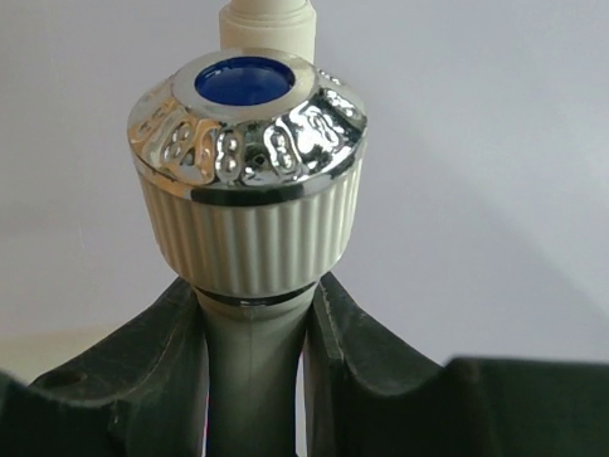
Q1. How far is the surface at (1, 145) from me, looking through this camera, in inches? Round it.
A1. about 17 inches

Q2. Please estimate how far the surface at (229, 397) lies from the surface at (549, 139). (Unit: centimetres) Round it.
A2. about 52 centimetres

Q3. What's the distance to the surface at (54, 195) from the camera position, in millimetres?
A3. about 465 millimetres

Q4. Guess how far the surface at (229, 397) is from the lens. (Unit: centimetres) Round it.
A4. about 12 centimetres

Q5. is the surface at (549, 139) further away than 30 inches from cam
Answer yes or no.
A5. no

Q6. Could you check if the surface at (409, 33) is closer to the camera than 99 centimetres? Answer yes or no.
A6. yes

